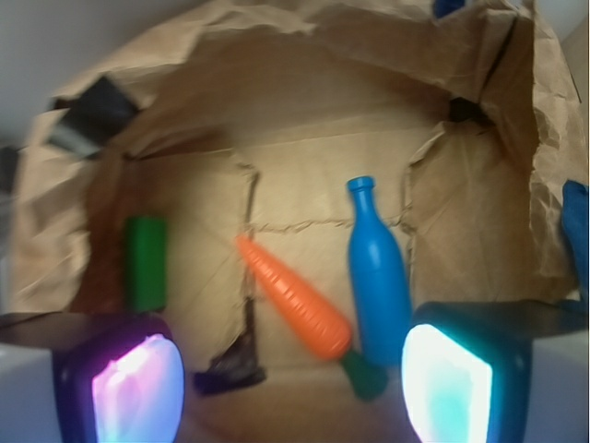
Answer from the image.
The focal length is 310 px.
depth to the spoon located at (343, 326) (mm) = can't see any spoon
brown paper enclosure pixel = (303, 112)
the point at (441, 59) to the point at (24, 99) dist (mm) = 276
